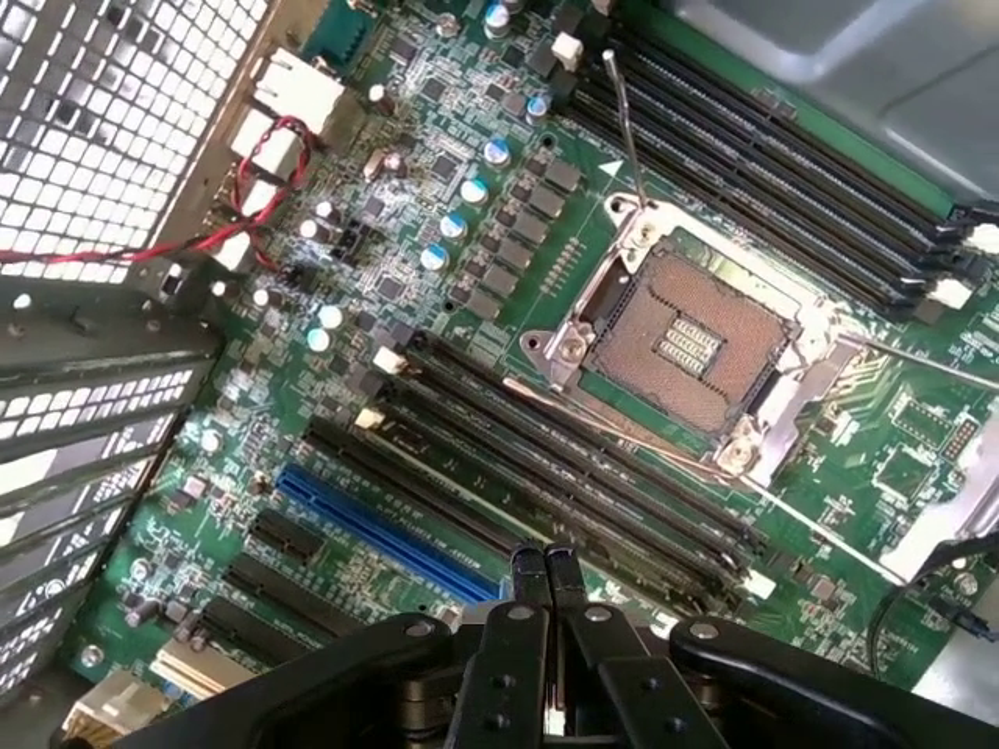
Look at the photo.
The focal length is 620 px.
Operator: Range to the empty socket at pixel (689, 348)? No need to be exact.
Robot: I'd say 22 centimeters.
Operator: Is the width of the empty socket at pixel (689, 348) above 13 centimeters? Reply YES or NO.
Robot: NO
